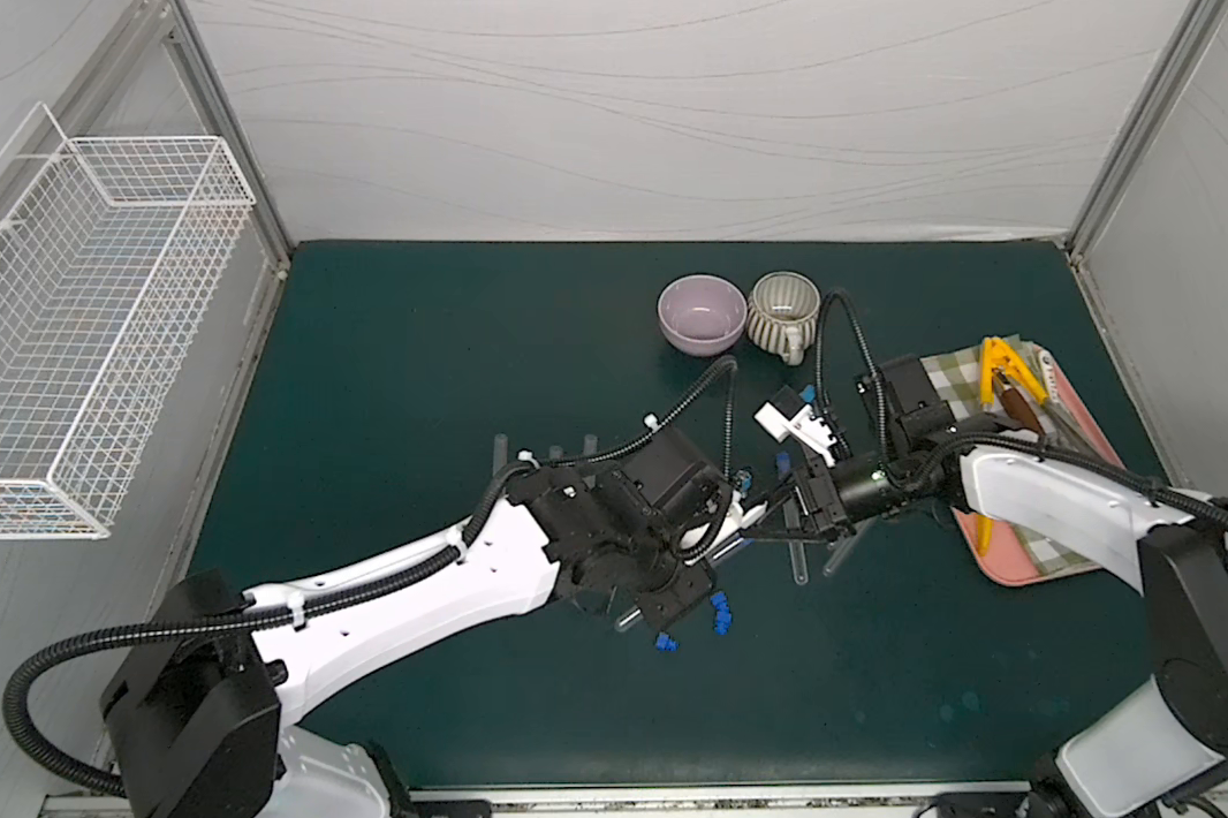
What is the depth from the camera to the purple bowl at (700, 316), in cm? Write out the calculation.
Real size ~ 11.7 cm
Edge pixels: (656, 316), (745, 316)
Size in pixels = 745 - 656 = 89 px
Focal length ~ 840 px
Distance from the camera = focal length * real size / size in pixels = 840 * 11.7 / 89 = 110.4 cm
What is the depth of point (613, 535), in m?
0.564
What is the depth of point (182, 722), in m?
0.442
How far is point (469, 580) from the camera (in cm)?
50.4
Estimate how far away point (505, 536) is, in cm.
53.4
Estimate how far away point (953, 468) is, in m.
0.664
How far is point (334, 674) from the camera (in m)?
0.441
